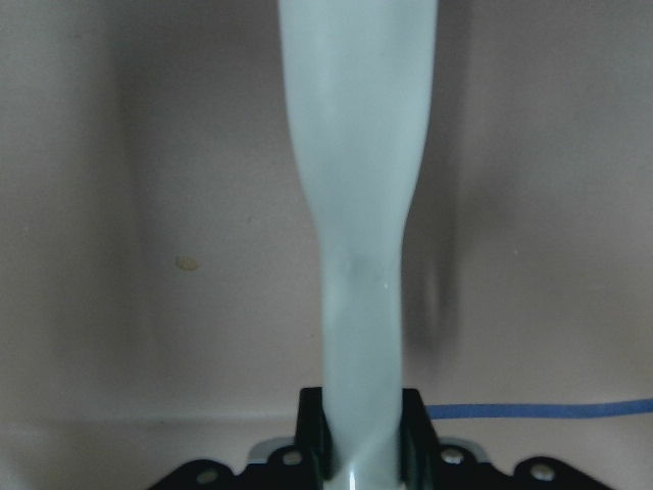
Between the point at <184, 450> and the point at <247, 258>, what's closest to the camera? point at <247, 258>
How far is the point at <345, 47> from where the picture was taken in millimeters? 131
Hey, which is nearer the camera, the point at <579, 366> or the point at <65, 93>? point at <65, 93>
